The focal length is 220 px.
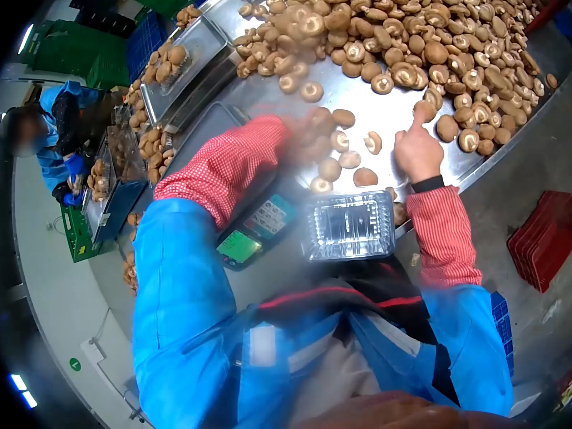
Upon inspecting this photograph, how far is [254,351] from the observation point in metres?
0.166

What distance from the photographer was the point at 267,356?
6.32 inches

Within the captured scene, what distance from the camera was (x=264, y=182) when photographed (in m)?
0.401

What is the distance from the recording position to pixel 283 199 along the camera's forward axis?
48.0 centimetres

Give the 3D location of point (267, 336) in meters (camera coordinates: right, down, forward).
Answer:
(-0.019, 0.112, 0.181)

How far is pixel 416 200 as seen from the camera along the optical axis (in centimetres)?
30.6

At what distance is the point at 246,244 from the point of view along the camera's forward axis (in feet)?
1.794

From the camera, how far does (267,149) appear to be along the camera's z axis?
33.7 cm

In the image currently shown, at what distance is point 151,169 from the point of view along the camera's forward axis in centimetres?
61.9

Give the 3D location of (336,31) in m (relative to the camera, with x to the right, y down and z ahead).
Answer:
(0.101, -0.408, 0.351)

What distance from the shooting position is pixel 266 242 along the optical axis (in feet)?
1.825
